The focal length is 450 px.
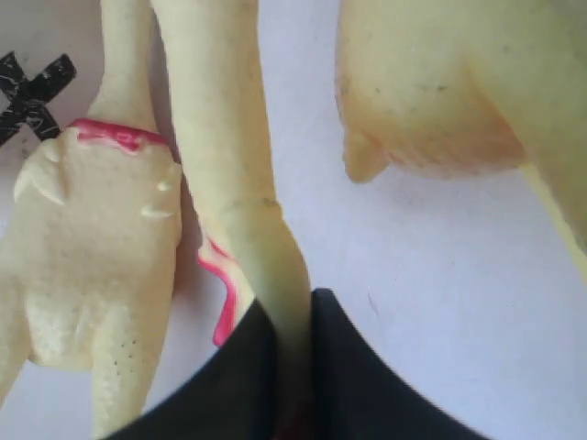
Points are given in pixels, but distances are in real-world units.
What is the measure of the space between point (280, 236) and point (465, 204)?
12.3cm

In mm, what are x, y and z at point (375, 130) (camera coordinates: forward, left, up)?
(135, -25, 21)

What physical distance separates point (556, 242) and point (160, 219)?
18.0cm

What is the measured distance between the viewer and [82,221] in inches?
8.76

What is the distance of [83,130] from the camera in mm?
225

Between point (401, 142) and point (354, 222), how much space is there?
0.301ft

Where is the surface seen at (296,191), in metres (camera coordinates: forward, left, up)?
(0.232, -0.002, 0.004)

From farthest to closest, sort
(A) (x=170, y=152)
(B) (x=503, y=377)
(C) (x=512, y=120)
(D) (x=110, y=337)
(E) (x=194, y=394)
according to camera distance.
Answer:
1. (A) (x=170, y=152)
2. (D) (x=110, y=337)
3. (B) (x=503, y=377)
4. (C) (x=512, y=120)
5. (E) (x=194, y=394)

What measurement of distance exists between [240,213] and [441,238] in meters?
0.13

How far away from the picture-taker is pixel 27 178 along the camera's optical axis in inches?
8.76

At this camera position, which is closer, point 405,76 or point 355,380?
point 355,380

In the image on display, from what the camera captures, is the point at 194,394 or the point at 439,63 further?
the point at 439,63

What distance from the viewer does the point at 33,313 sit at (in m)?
0.21

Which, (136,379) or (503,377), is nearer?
(503,377)

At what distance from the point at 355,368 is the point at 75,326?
0.18m

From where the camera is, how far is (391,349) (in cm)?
21.1

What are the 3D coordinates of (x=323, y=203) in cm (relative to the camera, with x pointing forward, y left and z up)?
(22.5, -1.6, -0.2)

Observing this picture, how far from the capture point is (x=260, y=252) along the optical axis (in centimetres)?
9.9

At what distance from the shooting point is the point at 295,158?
23.3 cm

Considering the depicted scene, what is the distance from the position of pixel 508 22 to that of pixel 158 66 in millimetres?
209

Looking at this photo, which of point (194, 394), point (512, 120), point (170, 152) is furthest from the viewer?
point (170, 152)

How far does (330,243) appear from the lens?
22.4 cm

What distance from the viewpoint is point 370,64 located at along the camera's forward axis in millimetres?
127
